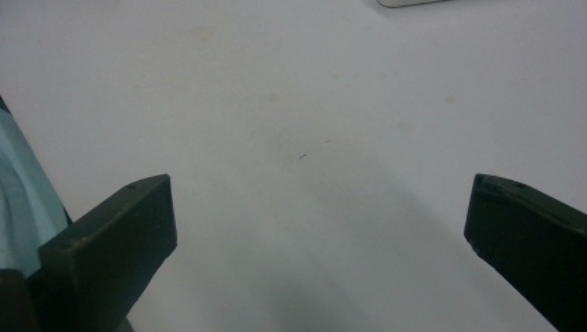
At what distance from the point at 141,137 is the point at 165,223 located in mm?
124

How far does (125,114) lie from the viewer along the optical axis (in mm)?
198

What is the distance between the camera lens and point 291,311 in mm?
142

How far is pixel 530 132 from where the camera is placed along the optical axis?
0.199m

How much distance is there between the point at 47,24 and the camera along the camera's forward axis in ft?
0.793

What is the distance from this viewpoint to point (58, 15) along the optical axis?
247 mm

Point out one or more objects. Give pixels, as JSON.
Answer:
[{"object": "strip", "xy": [407, 3]}]

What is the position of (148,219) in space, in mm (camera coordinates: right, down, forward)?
(-37, 14, 78)

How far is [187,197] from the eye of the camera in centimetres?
17.0

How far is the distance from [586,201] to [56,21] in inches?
15.58

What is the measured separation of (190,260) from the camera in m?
0.153

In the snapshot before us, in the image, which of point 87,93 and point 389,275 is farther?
point 87,93

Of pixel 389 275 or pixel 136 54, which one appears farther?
pixel 136 54

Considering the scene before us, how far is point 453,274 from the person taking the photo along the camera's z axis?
0.499 feet

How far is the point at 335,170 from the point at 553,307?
0.120m

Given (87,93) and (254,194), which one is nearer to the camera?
(254,194)

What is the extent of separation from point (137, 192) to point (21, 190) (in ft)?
0.491

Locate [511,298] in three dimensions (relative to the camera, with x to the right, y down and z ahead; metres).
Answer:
(0.108, 0.065, 0.147)
